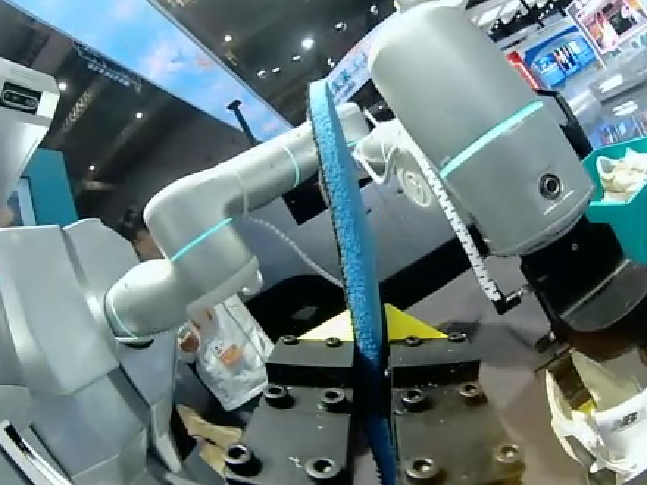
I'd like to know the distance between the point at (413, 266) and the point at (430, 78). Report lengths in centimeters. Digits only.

265.7

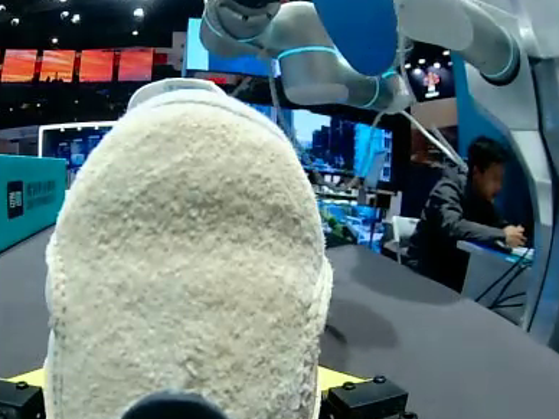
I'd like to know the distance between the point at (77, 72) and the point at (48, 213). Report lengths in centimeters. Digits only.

545.4

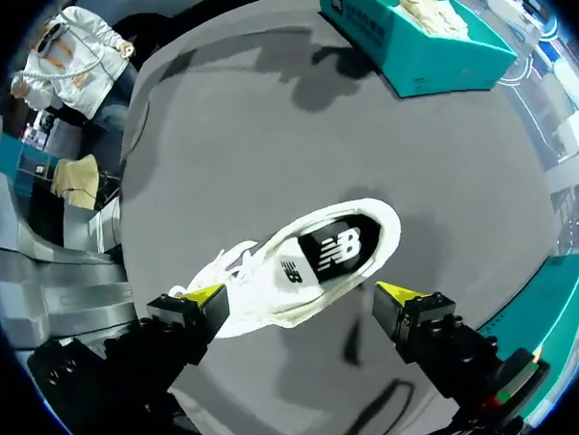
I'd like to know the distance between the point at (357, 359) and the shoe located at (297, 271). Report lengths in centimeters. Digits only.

19.0

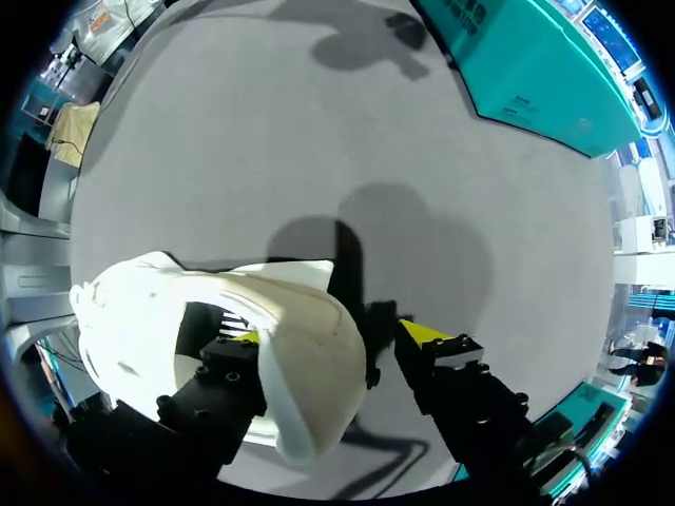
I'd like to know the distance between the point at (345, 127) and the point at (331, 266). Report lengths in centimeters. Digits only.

11.2

